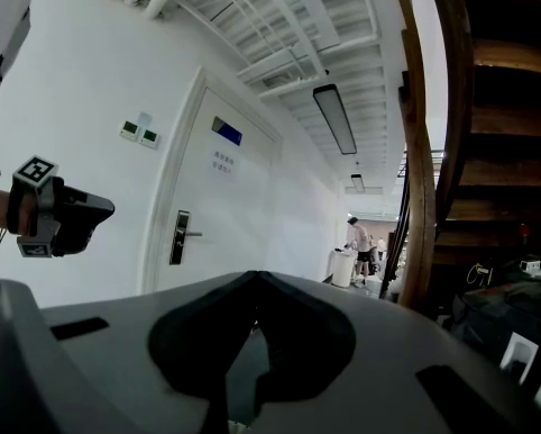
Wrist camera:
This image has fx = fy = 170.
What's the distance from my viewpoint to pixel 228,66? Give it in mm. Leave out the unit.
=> 1011
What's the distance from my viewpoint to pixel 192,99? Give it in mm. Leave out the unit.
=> 827
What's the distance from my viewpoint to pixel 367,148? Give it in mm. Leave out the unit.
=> 2364
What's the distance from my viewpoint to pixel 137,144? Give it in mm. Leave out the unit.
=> 661
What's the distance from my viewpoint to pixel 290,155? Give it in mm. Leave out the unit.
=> 1892
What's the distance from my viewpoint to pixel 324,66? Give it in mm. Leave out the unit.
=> 1108
